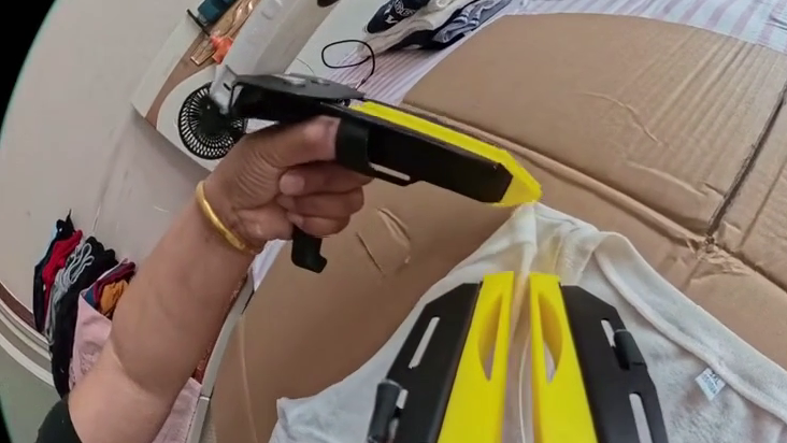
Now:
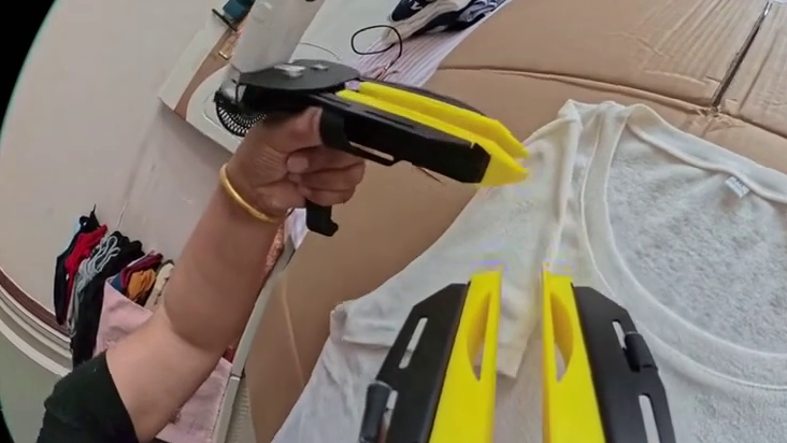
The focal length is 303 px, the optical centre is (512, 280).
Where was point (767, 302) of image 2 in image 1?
out of view
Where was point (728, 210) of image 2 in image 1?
[692, 407]
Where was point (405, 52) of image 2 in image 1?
[378, 69]
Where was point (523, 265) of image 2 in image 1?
hidden
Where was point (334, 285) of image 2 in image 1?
[283, 360]
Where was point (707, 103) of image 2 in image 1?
[702, 229]
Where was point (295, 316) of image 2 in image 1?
[250, 376]
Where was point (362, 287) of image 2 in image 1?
[307, 376]
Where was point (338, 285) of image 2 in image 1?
[287, 361]
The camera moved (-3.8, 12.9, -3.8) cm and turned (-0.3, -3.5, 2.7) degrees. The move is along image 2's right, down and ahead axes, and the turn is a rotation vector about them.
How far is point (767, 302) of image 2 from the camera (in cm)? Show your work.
Same point in image 1: out of view, so can't triangulate
Depth ≈ 16.3 cm
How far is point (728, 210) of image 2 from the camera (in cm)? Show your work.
Same point in image 1: (692, 407)
Lens distortion: too large to triangulate
Depth ≈ 19.6 cm
